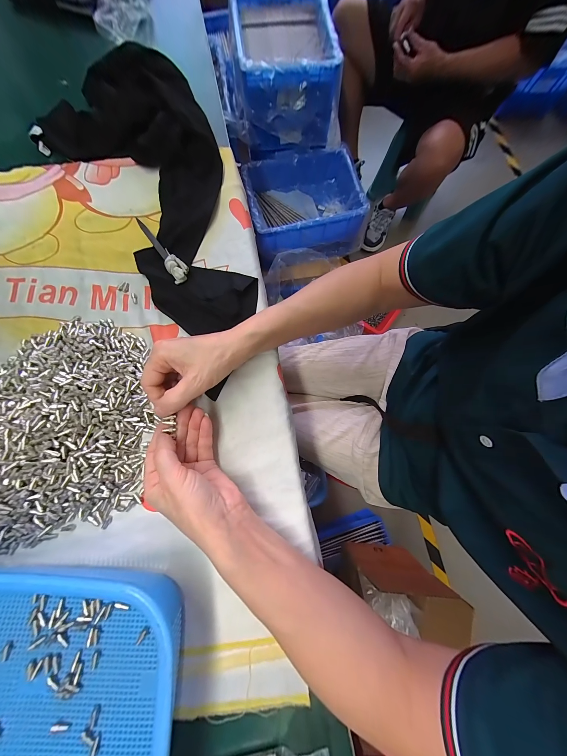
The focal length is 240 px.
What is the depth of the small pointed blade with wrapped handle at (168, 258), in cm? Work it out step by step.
Edges: (138, 219), (182, 283)
Actual size ≈ 9.8 cm
Size in the image = √((182 - 138)² + (283 - 219)²) = 78 px
Distance from the camera = focal length · actual size / size in the image = 240 · 9.8 / 78 = 30.2 cm
